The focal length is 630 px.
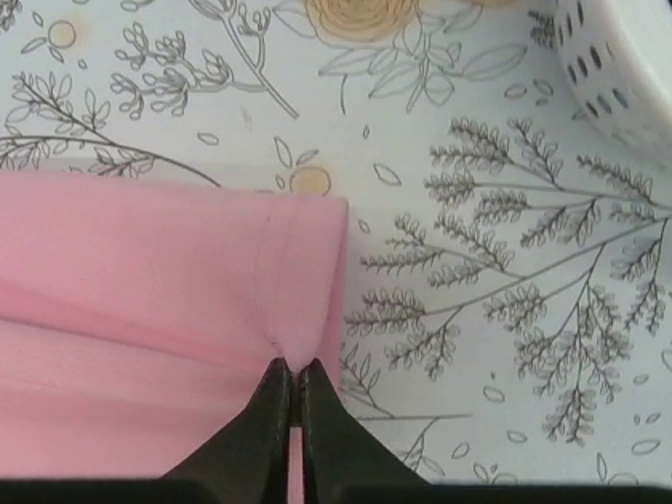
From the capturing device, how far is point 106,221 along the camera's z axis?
0.186 metres

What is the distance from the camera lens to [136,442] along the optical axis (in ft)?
0.594

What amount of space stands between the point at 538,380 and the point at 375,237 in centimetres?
6.8

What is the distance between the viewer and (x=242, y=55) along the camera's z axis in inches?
7.94

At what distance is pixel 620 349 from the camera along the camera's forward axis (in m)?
0.198

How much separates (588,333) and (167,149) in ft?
0.474

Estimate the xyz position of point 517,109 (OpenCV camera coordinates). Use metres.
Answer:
(0.056, -0.044, 0.201)

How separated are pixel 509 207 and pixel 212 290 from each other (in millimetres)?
95

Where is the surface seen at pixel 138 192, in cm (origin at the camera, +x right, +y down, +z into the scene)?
(-6.0, -1.8, 19.0)

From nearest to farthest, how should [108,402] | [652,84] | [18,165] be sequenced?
[652,84] < [108,402] < [18,165]

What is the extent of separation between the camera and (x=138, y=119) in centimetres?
20.1

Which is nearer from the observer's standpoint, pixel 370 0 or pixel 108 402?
pixel 108 402

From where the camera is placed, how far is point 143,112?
201 millimetres

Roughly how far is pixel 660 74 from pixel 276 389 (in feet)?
0.288

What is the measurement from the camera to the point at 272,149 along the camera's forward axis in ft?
0.658

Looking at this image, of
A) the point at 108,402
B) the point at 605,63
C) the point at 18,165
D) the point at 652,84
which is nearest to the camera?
the point at 652,84

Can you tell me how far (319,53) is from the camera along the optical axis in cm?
20.1

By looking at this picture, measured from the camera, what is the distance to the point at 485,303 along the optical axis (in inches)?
7.82

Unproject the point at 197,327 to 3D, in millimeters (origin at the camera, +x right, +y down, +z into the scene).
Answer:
(-40, 22, 180)

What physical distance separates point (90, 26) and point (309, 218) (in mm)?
95

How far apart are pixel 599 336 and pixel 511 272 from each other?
3.4 centimetres

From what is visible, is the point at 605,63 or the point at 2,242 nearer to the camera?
the point at 605,63

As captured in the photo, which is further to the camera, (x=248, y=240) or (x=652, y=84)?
(x=248, y=240)
